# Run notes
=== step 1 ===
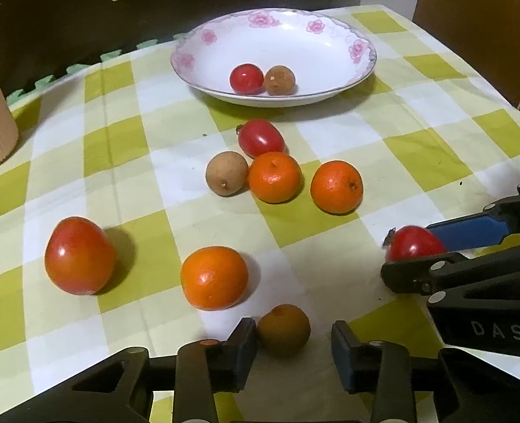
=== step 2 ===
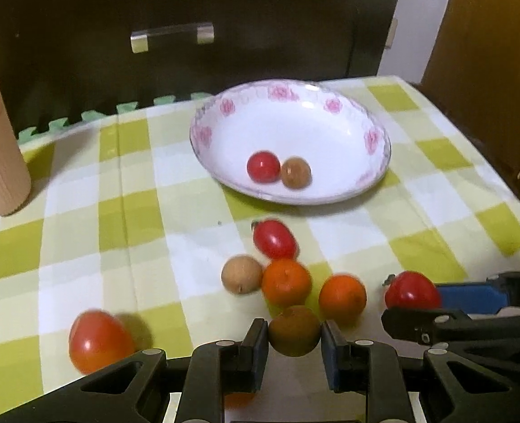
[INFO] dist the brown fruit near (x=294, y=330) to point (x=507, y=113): 80 cm
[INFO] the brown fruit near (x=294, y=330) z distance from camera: 14 cm
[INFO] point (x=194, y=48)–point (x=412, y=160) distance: 27 cm
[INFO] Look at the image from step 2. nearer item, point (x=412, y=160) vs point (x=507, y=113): point (x=412, y=160)
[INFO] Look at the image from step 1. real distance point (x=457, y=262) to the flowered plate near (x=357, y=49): 25 cm
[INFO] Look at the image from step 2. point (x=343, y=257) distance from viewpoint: 25 cm
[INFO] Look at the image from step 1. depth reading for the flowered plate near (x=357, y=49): 29 cm
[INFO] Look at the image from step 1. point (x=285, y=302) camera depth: 18 cm
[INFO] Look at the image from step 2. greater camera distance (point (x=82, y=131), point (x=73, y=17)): point (x=82, y=131)
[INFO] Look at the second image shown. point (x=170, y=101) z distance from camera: 38 cm
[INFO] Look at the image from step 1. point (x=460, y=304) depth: 9 cm
